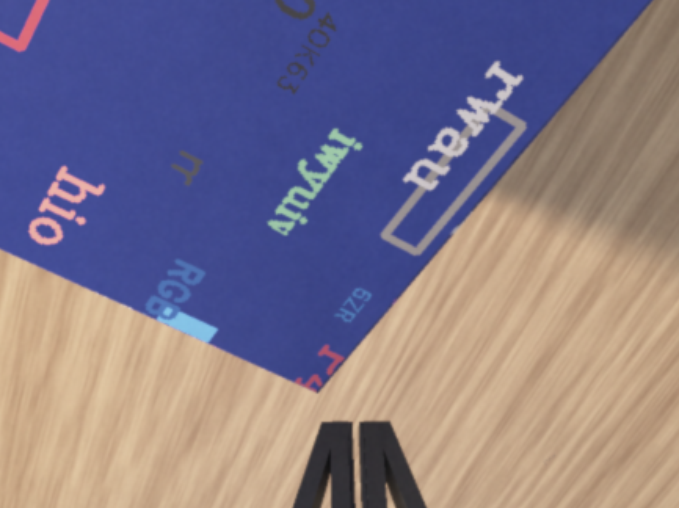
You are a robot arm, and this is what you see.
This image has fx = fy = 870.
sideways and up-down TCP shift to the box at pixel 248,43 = 0.5 inches to the left; 2.7 inches up
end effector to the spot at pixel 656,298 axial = 2.4 inches
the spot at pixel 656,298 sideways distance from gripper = 2.8 inches to the right
